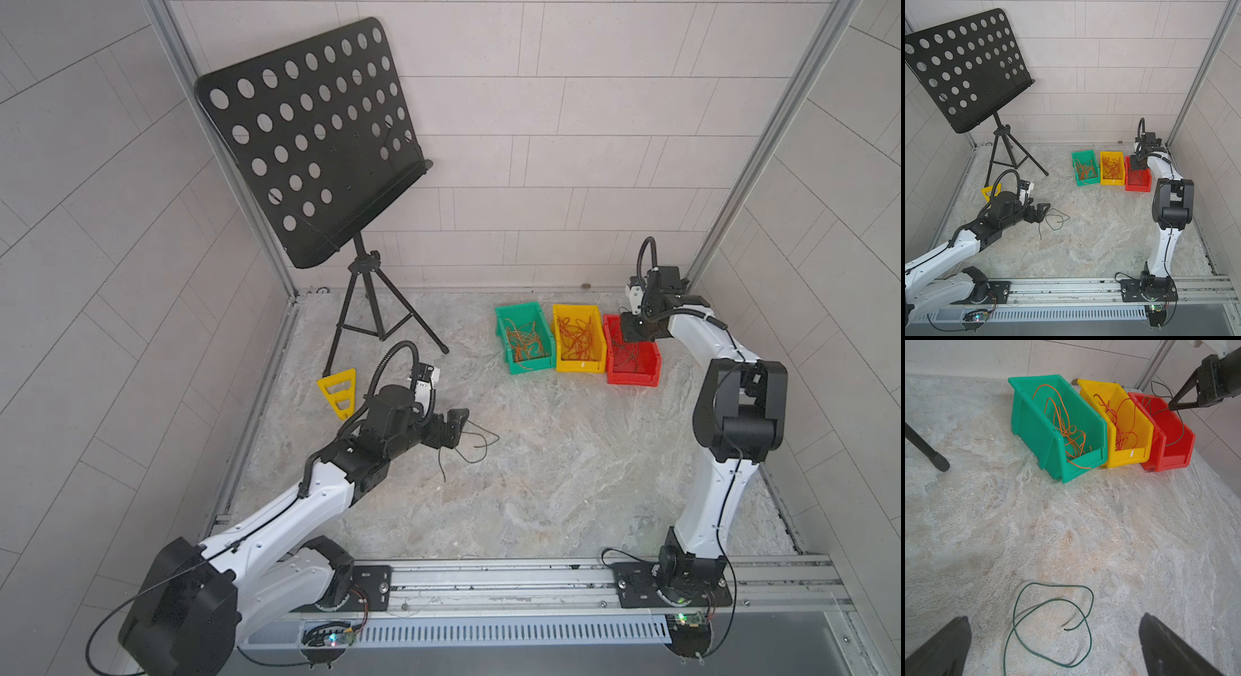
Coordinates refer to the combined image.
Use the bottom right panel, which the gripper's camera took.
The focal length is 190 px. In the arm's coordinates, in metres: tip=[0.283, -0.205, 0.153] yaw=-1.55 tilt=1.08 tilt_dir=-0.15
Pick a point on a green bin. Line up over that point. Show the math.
Green bin: pixel (1035, 427)
Spot straight below the gripper: (1018, 637)
Gap right in the image ≈ -0.010 m, ignoring height (the point only appears right of the landing spot because of the viewpoint)
Gap up in the image ≈ 0.274 m
Image right, in the arm's axes = (cos(yaw), sin(yaw)) = (cos(-1.55), sin(-1.55)) = (0.021, -1.000)
Image up, in the arm's axes = (-sin(yaw), cos(yaw)) = (1.000, 0.021)
Move = gap right × image right + gap up × image up = -0.010 × (0.021, -1.000) + 0.274 × (1.000, 0.021) = (0.274, 0.016) m
New position = tip + move = (0.283, -0.205) + (0.274, 0.016) = (0.557, -0.189) m
Distance to move = √(0.274² + 0.016²) = 0.274 m
Lined up before the move (within 0.02 m)? 0.274 ≥ 0.02, so no
